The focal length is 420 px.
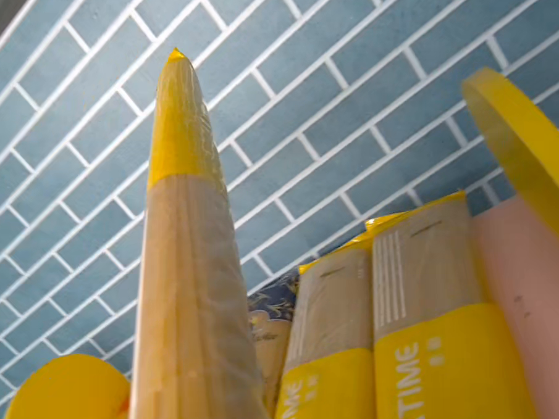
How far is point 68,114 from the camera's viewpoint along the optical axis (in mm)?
454

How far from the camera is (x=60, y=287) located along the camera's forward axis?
0.54 meters

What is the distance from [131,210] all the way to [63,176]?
93 mm

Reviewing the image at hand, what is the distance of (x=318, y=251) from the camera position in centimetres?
53.2

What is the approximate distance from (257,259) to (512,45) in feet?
1.08

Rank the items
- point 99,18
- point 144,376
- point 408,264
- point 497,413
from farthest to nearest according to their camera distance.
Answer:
point 99,18, point 408,264, point 497,413, point 144,376

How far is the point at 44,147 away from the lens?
1.528 ft

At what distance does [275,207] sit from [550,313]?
11.10 inches

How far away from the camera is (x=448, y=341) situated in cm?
27.8

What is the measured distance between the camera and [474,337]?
27.4 cm

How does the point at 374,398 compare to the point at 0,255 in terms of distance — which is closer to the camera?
the point at 374,398

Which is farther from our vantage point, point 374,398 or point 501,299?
point 501,299

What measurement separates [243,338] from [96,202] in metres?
0.46

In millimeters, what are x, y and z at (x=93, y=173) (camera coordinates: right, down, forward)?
(-229, -41, 481)

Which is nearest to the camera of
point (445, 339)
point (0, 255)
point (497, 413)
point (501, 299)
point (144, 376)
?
point (144, 376)

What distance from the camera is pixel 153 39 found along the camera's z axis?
0.44 metres

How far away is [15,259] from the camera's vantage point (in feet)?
1.70

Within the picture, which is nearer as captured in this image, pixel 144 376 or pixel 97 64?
pixel 144 376

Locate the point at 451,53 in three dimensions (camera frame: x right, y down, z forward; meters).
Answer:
(0.163, -0.143, 0.463)

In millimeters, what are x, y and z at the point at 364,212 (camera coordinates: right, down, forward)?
(92, 5, 516)

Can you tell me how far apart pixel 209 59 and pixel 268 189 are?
15.1 cm

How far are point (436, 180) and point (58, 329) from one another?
0.53m

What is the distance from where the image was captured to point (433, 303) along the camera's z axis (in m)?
0.31
